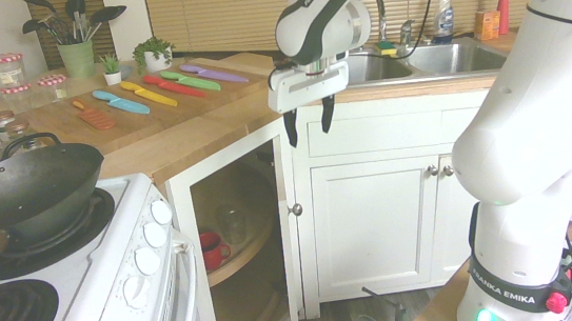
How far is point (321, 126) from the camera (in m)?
0.96
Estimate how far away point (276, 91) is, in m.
0.81
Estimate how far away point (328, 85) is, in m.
0.90
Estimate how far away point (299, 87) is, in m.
0.85
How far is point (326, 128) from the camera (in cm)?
94.9
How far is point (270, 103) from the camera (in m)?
0.84
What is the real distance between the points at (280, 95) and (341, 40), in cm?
17.9
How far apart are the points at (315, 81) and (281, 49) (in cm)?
18.3
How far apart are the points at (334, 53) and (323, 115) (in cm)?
24.4
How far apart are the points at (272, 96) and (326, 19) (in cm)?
24.2
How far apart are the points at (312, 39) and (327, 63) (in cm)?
18.3
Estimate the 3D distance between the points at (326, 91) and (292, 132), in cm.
11.5
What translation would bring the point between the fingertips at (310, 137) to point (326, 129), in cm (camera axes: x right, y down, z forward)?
3.7, -1.6, 1.1
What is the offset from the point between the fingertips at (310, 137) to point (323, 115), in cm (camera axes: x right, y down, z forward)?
3.1, -5.0, 0.2
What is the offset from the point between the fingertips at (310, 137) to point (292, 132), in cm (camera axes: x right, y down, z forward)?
-4.1, -1.5, -4.7
